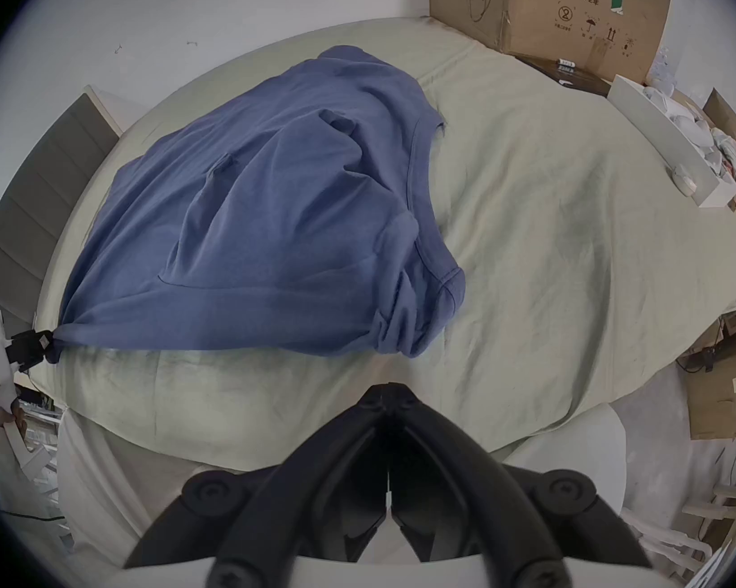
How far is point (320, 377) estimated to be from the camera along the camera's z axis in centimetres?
14.8

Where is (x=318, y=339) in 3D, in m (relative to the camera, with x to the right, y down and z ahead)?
(-0.029, 0.027, 0.146)

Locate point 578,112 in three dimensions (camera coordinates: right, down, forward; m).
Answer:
(0.294, -0.255, 0.211)

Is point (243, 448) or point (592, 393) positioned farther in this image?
point (243, 448)

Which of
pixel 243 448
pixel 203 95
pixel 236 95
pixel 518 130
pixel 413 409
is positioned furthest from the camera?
pixel 203 95

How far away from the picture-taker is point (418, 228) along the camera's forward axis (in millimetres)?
164

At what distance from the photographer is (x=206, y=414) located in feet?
0.489

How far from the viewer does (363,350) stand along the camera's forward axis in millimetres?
147

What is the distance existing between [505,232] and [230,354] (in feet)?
0.698

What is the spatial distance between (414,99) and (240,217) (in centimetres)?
21.4

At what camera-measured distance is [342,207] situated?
0.526ft

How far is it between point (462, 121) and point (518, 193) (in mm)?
113

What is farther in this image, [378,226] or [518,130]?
[518,130]

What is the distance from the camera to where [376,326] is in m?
0.144

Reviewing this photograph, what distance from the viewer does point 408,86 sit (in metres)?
0.227

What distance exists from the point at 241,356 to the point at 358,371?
82 mm

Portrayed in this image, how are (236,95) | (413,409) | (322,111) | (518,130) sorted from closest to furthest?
(413,409), (322,111), (518,130), (236,95)

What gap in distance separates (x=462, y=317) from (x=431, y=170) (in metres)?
0.127

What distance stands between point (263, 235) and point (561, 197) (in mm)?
236

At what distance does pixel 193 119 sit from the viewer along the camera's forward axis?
360mm

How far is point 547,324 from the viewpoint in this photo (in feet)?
0.437

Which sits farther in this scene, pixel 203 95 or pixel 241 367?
pixel 203 95

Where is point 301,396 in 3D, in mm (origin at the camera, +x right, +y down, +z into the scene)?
(-41, 63, 146)
